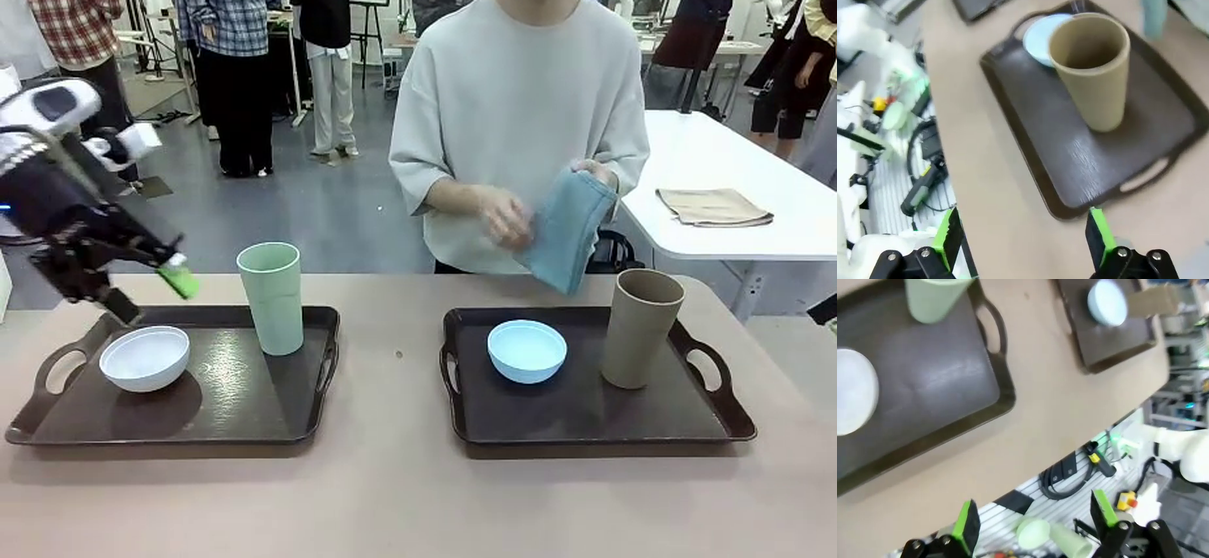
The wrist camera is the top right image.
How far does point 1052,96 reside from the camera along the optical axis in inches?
15.70

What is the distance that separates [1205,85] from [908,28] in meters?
3.60

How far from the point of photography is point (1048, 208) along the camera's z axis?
1.012 ft

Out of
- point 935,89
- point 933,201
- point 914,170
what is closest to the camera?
point 935,89

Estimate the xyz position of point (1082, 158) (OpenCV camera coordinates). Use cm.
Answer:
(8.9, 2.8, 34.0)

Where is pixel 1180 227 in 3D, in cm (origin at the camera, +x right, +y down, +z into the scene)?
(21.8, 11.8, 25.0)

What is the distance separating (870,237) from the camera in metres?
0.36

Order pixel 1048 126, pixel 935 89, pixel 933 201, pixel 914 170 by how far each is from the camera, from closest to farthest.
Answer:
1. pixel 1048 126
2. pixel 935 89
3. pixel 933 201
4. pixel 914 170

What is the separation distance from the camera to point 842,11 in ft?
1.93

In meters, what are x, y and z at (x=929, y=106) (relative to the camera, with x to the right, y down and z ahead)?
(-0.330, -0.118, 0.770)

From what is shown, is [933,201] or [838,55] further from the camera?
[838,55]

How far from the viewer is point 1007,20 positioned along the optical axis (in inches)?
21.24

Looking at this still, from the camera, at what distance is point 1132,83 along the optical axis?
1.136 ft

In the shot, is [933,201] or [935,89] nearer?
[935,89]

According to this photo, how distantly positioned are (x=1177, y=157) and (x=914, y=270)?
1.058ft

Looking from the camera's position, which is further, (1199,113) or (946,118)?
(946,118)

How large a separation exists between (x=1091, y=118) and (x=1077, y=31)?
11.9 cm

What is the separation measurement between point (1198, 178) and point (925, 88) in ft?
2.77

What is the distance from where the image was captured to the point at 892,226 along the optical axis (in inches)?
25.64

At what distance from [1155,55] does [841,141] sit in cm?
127.5

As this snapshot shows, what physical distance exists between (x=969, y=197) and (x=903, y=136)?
0.52 meters

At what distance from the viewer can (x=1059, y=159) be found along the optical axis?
355 millimetres

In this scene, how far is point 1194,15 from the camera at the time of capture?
1.055 feet
